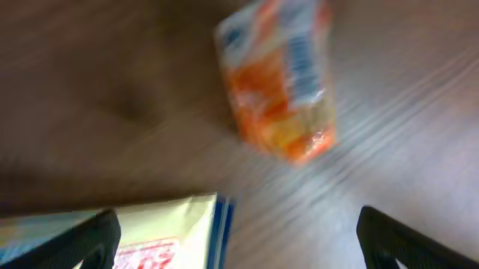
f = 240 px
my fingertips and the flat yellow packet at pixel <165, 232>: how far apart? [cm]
5.3 cm
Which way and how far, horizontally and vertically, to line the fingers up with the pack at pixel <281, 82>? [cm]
1.9 cm right; 4.6 cm up
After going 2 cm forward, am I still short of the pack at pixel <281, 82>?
Yes
